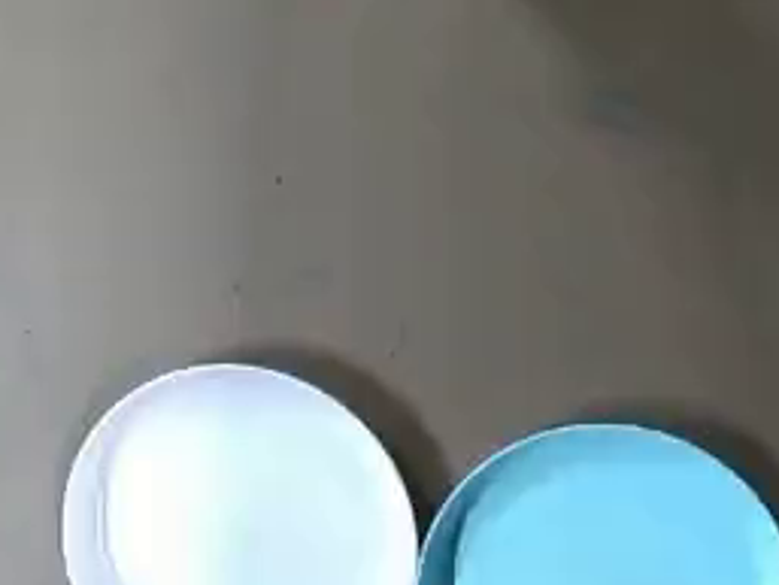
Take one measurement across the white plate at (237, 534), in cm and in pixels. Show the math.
Actual size ≈ 18.3 cm
Edges: (65, 541), (413, 541)
Apparent size = 413 − 65 = 348 px
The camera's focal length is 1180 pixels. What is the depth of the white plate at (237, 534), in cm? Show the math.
Distance = focal length × actual size / apparent size = 1180 × 18.3 / 348 = 62.1 cm
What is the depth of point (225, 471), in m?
0.59
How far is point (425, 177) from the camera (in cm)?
55.7
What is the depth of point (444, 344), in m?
0.57
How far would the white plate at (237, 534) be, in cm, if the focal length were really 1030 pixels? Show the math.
Distance = focal length × actual size / apparent size = 1030 × 18.3 / 348 = 54.2 cm
